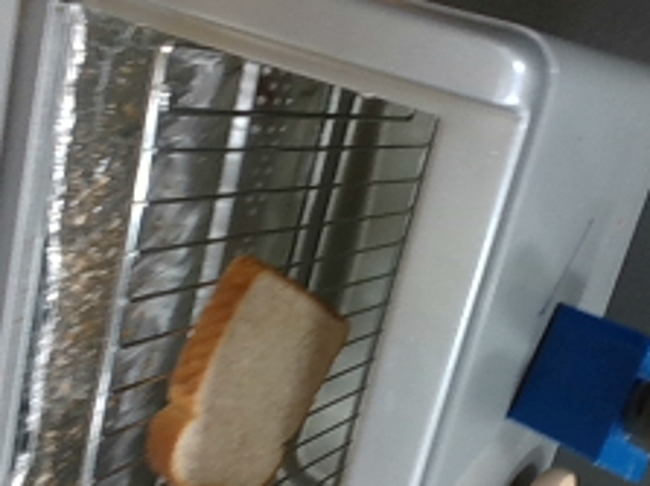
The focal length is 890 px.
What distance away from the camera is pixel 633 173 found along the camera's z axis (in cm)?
37.2

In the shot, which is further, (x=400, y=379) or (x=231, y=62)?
(x=231, y=62)

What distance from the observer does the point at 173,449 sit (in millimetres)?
342

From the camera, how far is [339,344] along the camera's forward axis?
1.407 ft

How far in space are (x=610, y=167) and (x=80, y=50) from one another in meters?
0.20

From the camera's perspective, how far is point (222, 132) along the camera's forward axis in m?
0.42

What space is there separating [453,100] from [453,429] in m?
0.11

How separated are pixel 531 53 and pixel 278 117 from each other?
0.669 feet

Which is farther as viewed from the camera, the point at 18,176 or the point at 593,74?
the point at 18,176

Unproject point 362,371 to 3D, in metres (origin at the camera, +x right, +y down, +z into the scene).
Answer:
(0.022, 0.076, 0.522)

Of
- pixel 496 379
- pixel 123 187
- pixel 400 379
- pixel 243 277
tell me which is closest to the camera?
pixel 400 379

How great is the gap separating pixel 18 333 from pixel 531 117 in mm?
207

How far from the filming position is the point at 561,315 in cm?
33.7

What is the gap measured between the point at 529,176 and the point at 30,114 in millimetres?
173

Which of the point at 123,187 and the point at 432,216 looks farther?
the point at 123,187

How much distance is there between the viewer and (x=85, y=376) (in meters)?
0.41

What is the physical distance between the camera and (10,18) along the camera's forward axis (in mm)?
307

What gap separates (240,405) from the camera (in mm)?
371

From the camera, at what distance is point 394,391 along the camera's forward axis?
0.28 meters

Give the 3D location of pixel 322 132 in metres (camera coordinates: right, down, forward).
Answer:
(-0.001, -0.058, 0.469)

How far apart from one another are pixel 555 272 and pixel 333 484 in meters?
0.27

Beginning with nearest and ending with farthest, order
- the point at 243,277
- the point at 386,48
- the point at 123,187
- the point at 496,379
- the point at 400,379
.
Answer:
the point at 386,48, the point at 400,379, the point at 496,379, the point at 243,277, the point at 123,187

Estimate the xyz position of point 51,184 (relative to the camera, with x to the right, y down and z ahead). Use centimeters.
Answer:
(-9.8, -2.1, 32.5)
